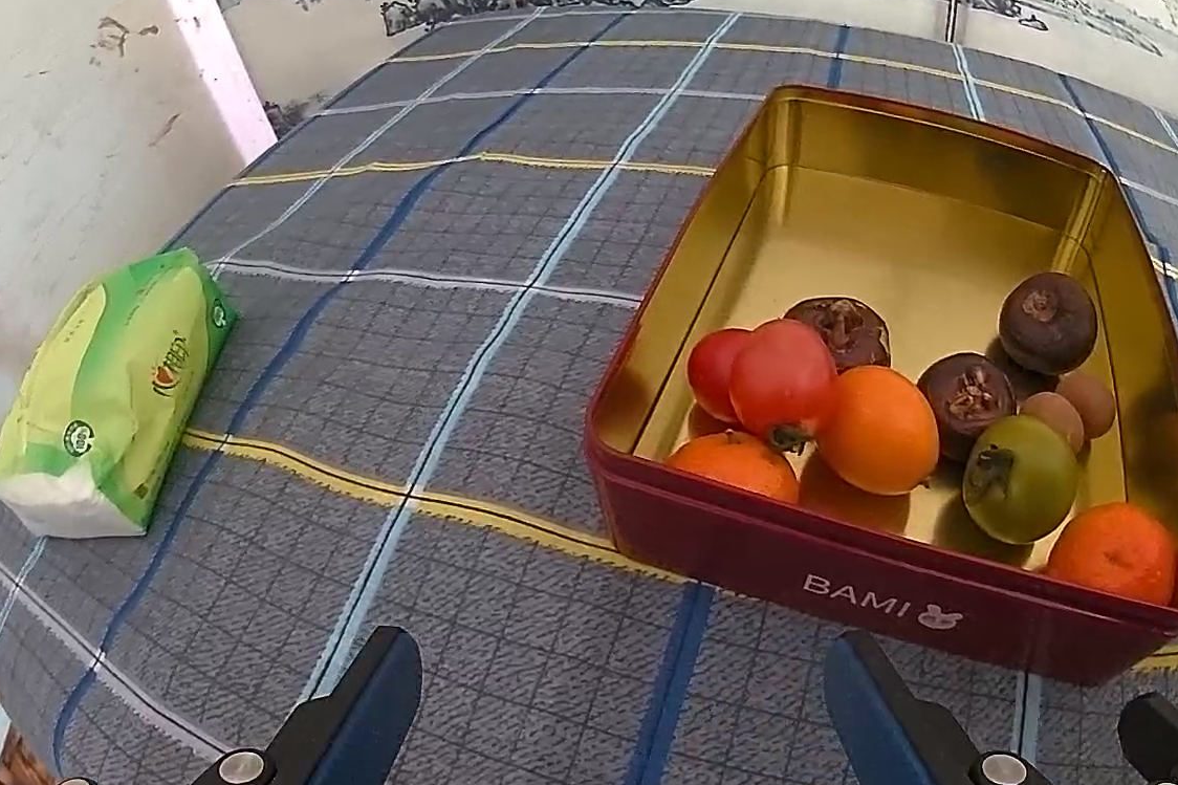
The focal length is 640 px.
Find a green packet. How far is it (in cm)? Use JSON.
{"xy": [107, 394], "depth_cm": 20.3}
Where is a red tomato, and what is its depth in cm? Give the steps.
Pixel: (783, 385)
Endpoints: (737, 355), (833, 408)
Size in pixels = sqrt((833 - 737)**2 + (408 - 355)**2) = 110 px
Actual size ~ 3.0 cm
Distance from the camera = focal length * actual size / size in pixels = 640 * 3.0 / 110 = 17.5 cm
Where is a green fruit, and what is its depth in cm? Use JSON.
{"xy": [1022, 470], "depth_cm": 15.5}
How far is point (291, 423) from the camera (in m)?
0.239
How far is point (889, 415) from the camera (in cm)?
17.1
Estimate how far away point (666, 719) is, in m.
0.164
